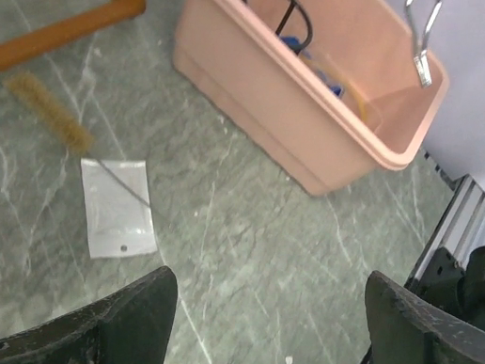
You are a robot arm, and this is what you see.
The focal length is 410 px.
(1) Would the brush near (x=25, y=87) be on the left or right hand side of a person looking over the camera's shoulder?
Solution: Left
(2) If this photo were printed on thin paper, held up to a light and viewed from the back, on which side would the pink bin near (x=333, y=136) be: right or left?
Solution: Left
